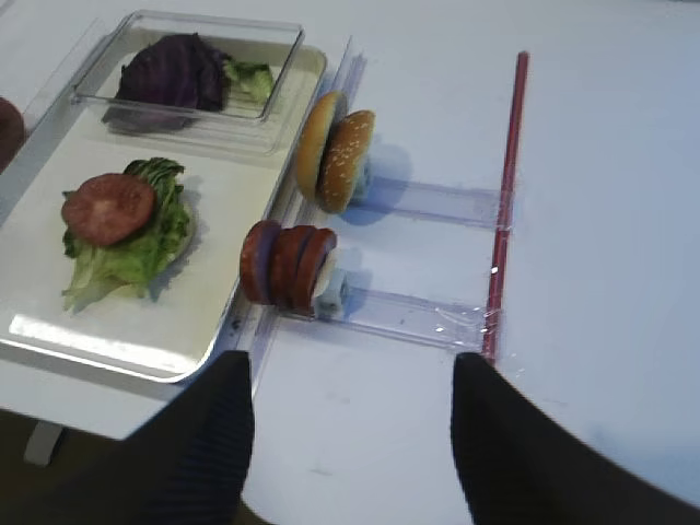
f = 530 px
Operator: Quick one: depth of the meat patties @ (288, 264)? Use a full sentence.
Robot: From the viewpoint of this photo, the meat patties @ (288, 264) is 366mm away.
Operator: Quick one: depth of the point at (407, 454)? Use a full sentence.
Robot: From the viewpoint of this photo, the point at (407, 454) is 355mm away.
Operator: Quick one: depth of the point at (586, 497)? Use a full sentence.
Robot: From the viewpoint of this photo, the point at (586, 497) is 67mm away.
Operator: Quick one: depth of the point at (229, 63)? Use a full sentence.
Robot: From the viewpoint of this photo, the point at (229, 63) is 536mm away.
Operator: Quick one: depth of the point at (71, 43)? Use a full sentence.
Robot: From the viewpoint of this photo, the point at (71, 43) is 613mm away.
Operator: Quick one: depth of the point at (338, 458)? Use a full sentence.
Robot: From the viewpoint of this photo, the point at (338, 458) is 357mm away.
